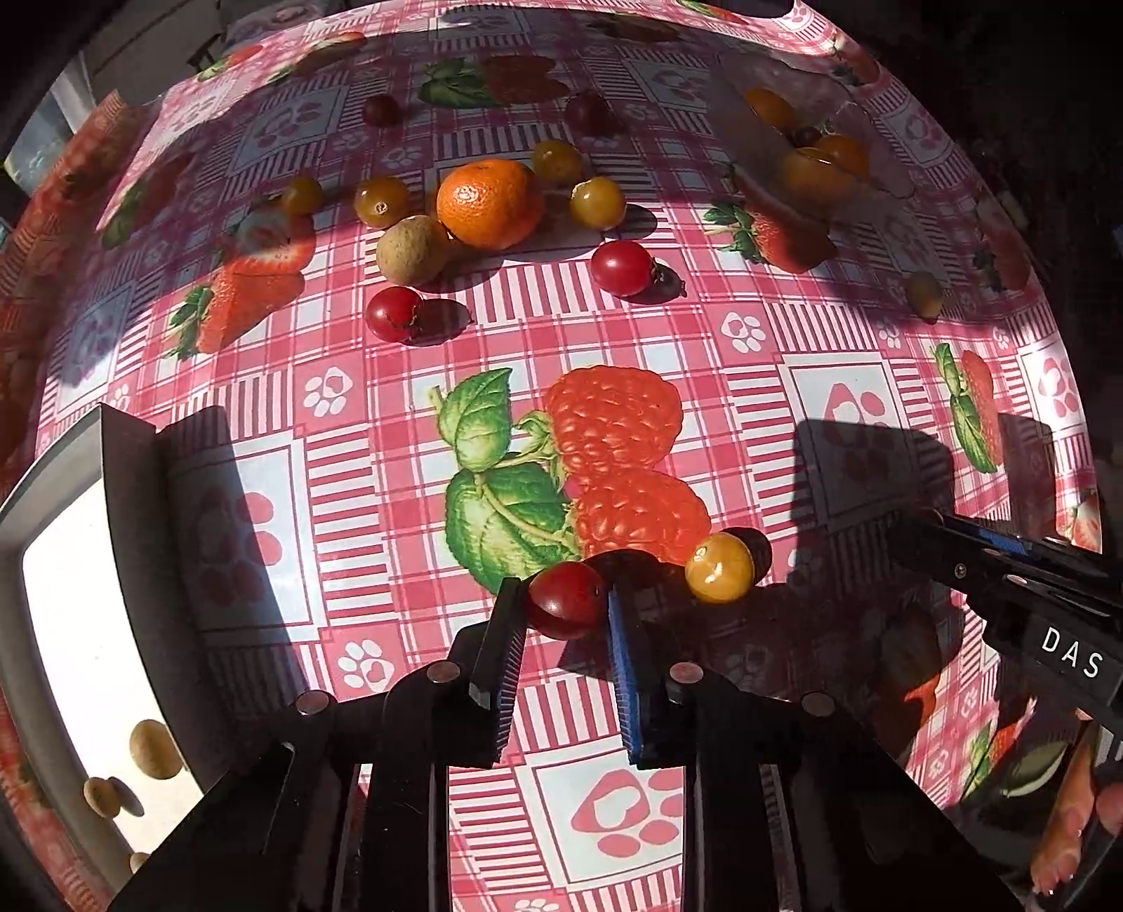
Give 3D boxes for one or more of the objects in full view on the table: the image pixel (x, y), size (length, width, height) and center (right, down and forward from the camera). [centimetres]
1. yellow cherry tomato: [721, 569], [2.0, 1.9, 2.0], [4.7, 3.5, 12.7] cm
2. orange tangerine: [493, 204], [3.6, 3.0, 3.3], [-2.6, -8.7, 13.9] cm
3. yellow cherry tomato: [598, 203], [2.0, 1.9, 2.0], [1.4, -9.7, 15.2] cm

